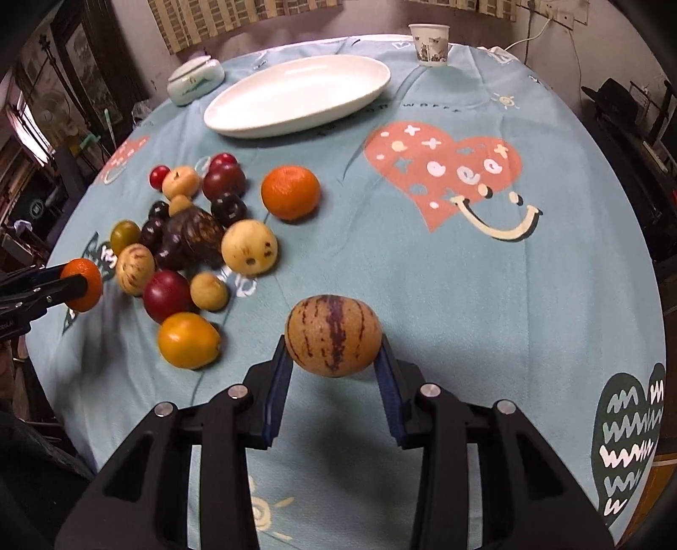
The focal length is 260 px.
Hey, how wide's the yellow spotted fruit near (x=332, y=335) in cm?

3.8 centimeters.

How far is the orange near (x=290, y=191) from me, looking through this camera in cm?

17.5 centimeters.

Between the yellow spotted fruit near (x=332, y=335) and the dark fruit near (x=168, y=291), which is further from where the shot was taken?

The dark fruit.

